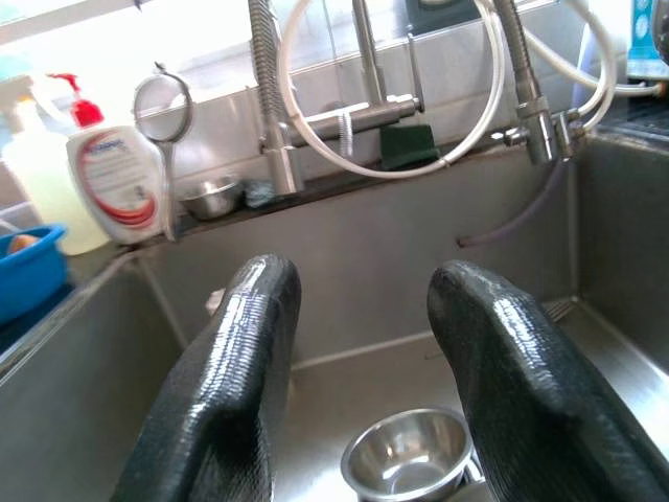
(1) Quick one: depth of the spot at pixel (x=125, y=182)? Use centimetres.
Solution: 45.0 centimetres.
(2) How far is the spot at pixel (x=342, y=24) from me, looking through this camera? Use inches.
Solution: 17.8 inches.
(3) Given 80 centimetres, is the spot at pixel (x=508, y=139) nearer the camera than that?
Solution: Yes.
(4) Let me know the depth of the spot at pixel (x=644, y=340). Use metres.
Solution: 0.408 metres.
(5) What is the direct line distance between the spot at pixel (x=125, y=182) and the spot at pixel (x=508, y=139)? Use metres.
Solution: 0.386 metres.
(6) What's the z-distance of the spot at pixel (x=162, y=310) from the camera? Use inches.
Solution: 19.5 inches.
